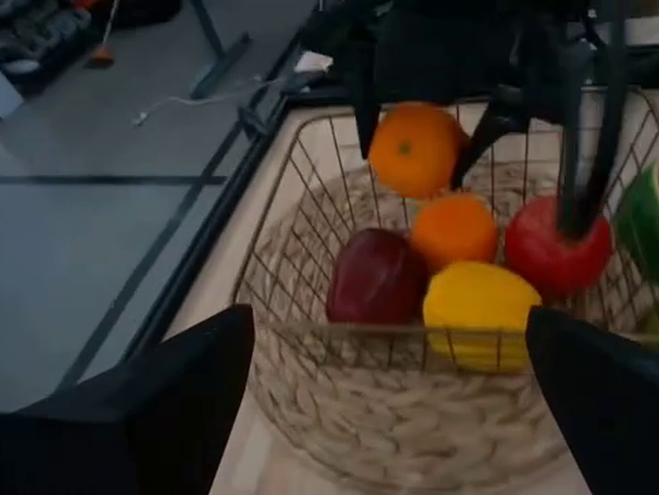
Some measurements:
<question>How far do I shift left or right to line up with the yellow pepper at (479,310)? No need to be exact. Write numbers in words.</question>
<answer>Right seven centimetres</answer>
<question>How far from the tips of my gripper is the dark red apple at (378,275)? No need to be exact. Write numbers in words.</question>
<answer>Twenty-four centimetres</answer>
<question>Along the approach vector, what's the offset from the TCP to the yellow pepper at (479,310)? No need to be exact. Write numbers in words.</question>
<answer>Eighteen centimetres</answer>
<question>For alignment with the bright red apple at (552,253), is a left correction of the hand required?</question>
<answer>No</answer>
